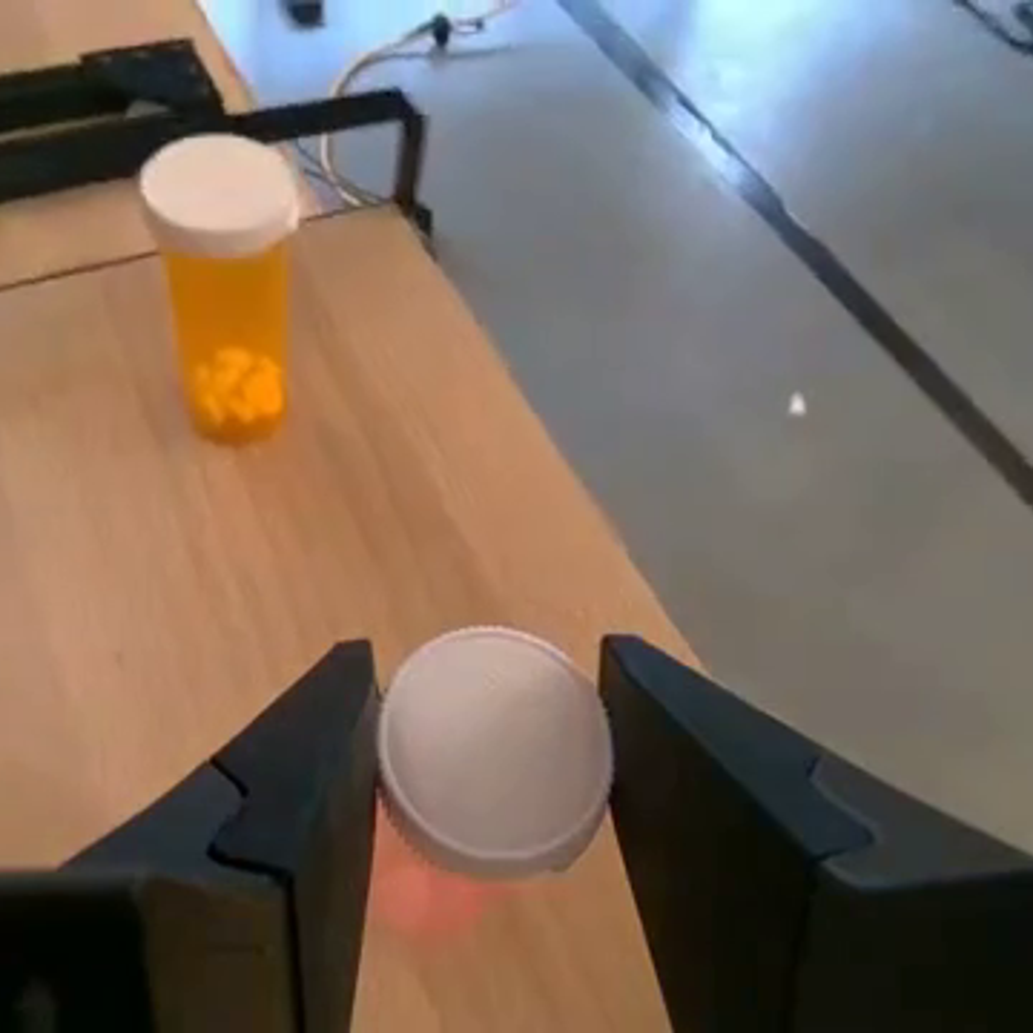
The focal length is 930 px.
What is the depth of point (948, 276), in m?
1.805
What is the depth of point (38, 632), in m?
0.175
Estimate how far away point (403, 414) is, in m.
0.212
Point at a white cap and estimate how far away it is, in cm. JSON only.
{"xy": [494, 741], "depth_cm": 9.7}
